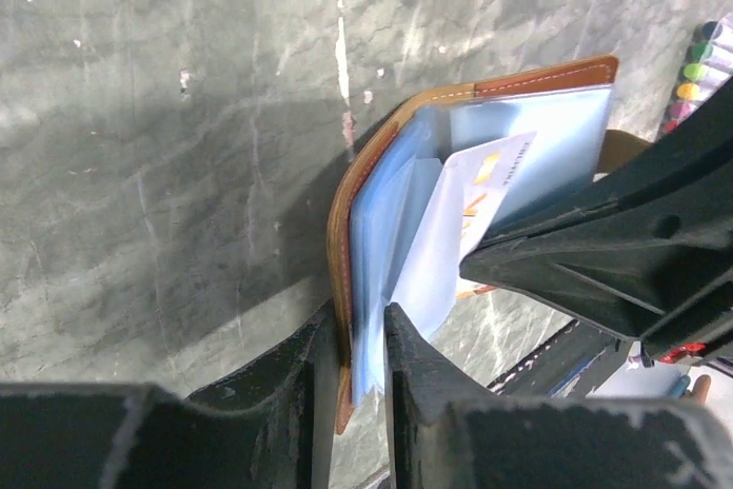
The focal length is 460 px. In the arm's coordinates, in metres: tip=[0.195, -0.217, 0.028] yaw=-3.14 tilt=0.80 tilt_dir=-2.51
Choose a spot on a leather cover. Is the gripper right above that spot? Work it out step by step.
Leather cover: at (340, 263)
Spot straight below the gripper: (362, 309)
Offset right in the image ≈ -0.009 m
Offset up in the image ≈ 0.020 m
Image right, in the arm's axes = (cos(yaw), sin(yaw)) = (cos(-3.14), sin(-3.14)) = (-1.000, -0.002)
Image up, in the arm's axes = (-sin(yaw), cos(yaw)) = (0.002, -1.000)
Move = offset right × image right + offset up × image up = -0.009 × (-1.000, -0.002) + 0.020 × (0.002, -1.000) = (0.009, -0.020) m
Goal = tip + move = (0.195, -0.217) + (0.009, -0.020) = (0.204, -0.237) m
Distance to move = √(0.009² + (-0.020)²) = 0.022 m
Lined up (within 0.02 m)? 0.022 ≥ 0.02, so no
